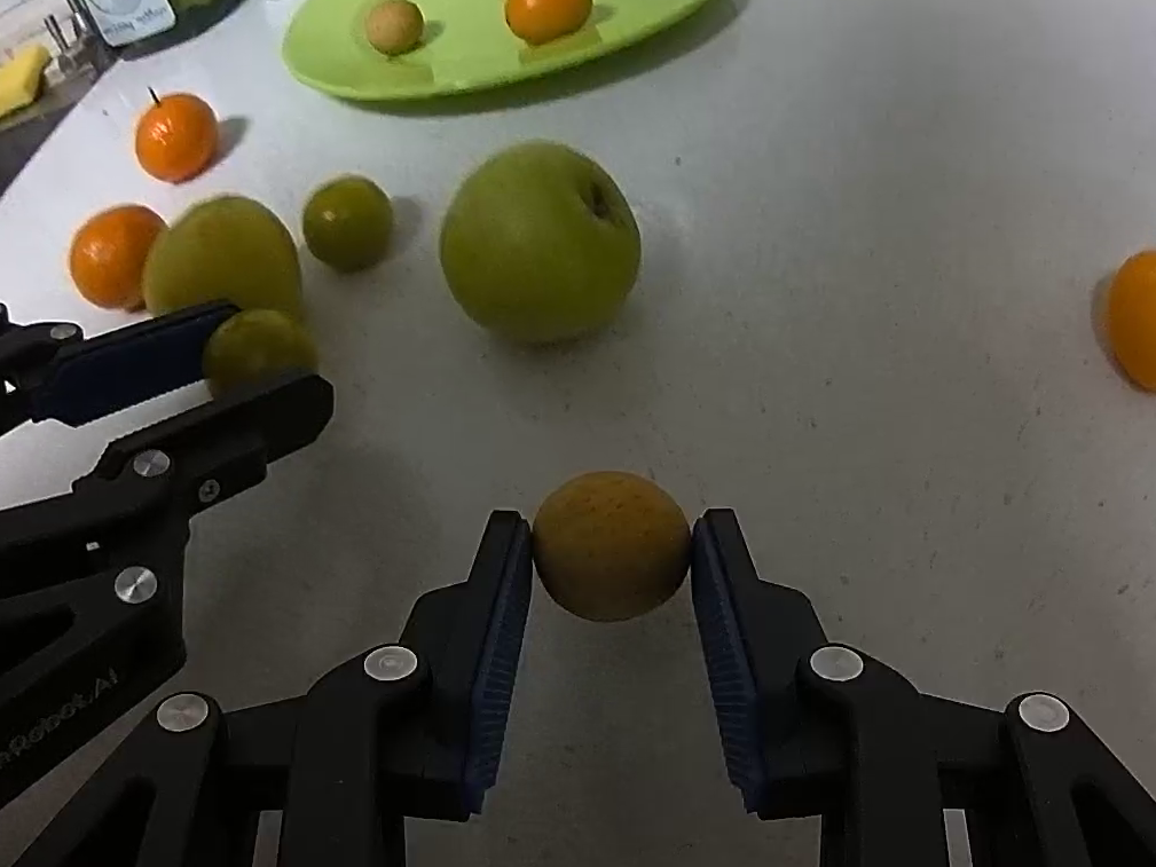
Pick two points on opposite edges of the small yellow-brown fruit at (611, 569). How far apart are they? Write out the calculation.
Physical span ≈ 2.6 cm
Edges: (611, 471), (611, 622)
Span in the image = 622 - 471 = 151 px
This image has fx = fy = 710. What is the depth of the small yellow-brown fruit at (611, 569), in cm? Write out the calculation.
Depth = focal length × physical span / span in the image = 710 × 2.6 / 151 = 12.2 cm
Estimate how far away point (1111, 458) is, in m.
0.14
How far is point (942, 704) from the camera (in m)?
0.07
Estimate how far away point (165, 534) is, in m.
0.10
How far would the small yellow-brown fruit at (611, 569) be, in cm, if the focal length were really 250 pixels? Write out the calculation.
Depth = focal length × physical span / span in the image = 250 × 2.6 / 151 = 4.3 cm
